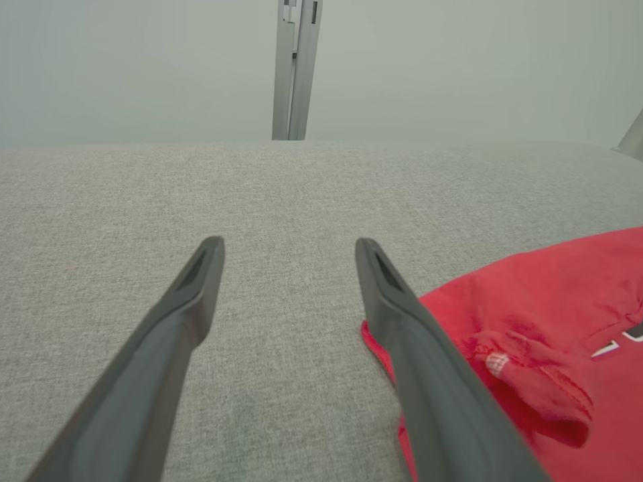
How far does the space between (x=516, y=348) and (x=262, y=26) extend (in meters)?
0.63

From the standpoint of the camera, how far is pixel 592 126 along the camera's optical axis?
3.079ft

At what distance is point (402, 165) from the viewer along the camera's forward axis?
0.37 m

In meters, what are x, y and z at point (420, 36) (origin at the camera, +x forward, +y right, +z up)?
(0.654, 0.197, 0.408)

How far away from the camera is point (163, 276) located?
193 millimetres

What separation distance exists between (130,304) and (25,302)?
6.1cm

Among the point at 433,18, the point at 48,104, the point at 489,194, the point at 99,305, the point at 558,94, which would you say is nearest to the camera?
the point at 99,305

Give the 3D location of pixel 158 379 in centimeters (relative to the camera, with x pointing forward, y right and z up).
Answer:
(6.2, -3.2, -2.8)

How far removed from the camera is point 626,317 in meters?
0.23

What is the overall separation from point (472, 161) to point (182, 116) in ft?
1.72

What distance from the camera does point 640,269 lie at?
25.3 cm

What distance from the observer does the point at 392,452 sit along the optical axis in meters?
0.15

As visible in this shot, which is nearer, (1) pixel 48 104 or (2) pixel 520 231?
(2) pixel 520 231

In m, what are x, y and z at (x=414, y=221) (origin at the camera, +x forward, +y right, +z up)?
(0.278, 0.076, 0.016)

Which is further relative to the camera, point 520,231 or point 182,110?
point 182,110

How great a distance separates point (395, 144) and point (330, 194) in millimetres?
179

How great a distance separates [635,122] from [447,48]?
2.269 feet

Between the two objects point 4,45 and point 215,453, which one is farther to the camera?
point 4,45

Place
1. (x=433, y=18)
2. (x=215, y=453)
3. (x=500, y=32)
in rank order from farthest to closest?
(x=500, y=32)
(x=433, y=18)
(x=215, y=453)

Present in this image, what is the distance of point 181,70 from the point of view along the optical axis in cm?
56.2

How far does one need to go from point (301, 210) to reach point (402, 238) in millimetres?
81

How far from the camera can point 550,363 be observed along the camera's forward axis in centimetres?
13.8

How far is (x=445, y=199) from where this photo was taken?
31.6 centimetres
